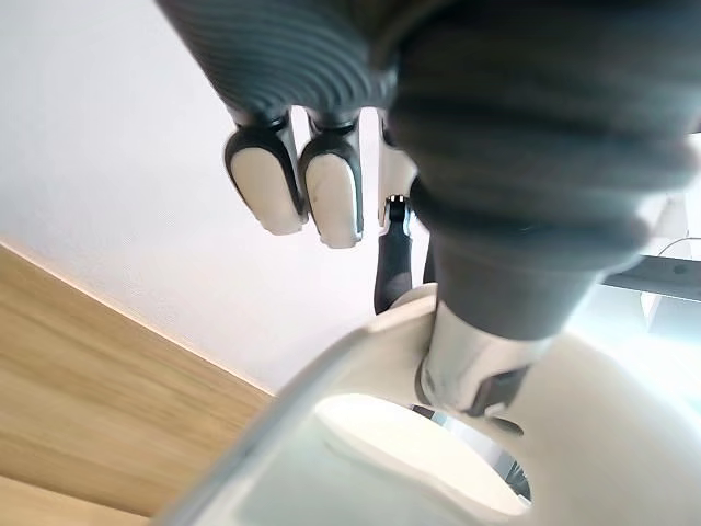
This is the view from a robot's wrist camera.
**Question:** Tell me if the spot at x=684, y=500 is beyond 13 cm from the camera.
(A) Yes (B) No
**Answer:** B

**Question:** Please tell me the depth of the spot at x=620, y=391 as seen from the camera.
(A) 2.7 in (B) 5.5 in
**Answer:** A

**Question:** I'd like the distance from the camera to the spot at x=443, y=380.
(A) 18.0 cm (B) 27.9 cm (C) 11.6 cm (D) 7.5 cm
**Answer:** D

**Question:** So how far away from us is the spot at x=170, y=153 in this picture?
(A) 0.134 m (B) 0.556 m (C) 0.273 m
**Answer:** A

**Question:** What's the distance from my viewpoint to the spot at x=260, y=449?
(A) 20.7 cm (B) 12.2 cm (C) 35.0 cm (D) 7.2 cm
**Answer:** D

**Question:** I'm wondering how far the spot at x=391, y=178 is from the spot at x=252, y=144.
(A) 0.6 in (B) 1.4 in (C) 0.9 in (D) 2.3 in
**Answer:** D

